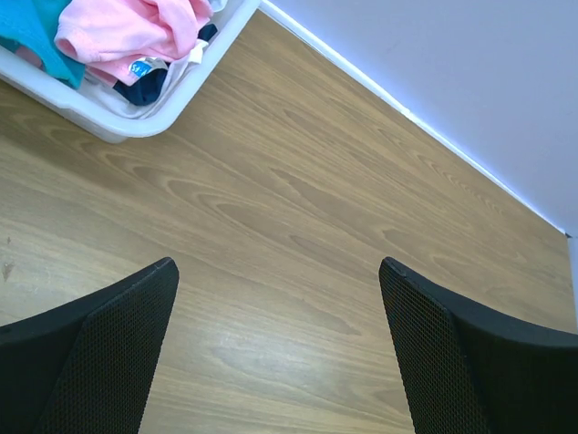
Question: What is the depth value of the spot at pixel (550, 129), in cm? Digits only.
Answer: 60.2

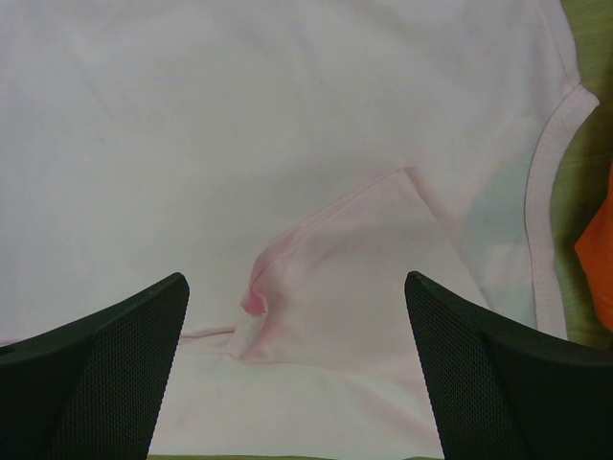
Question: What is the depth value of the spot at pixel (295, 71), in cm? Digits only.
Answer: 22.6

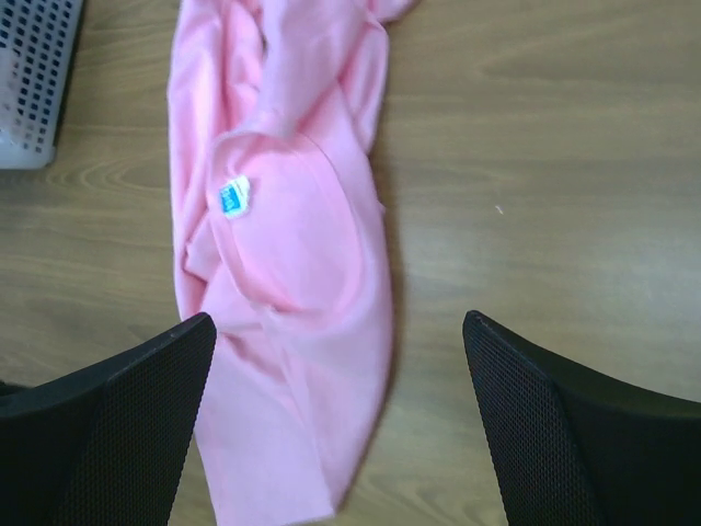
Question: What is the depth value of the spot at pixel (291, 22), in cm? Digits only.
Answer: 26.4

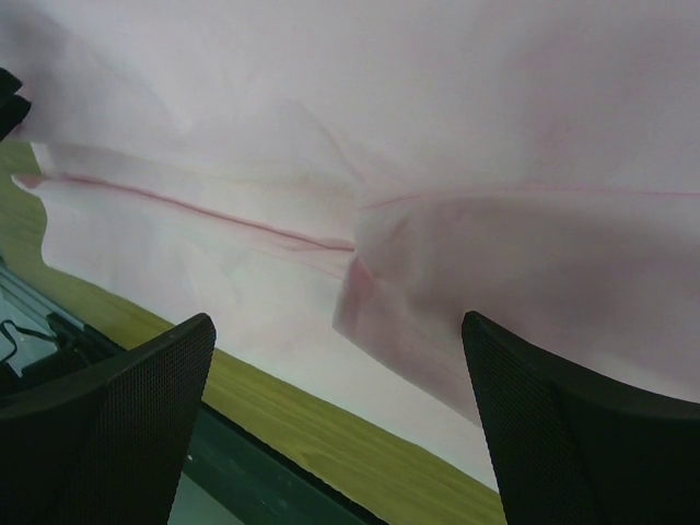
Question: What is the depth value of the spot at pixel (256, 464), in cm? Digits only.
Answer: 36.0

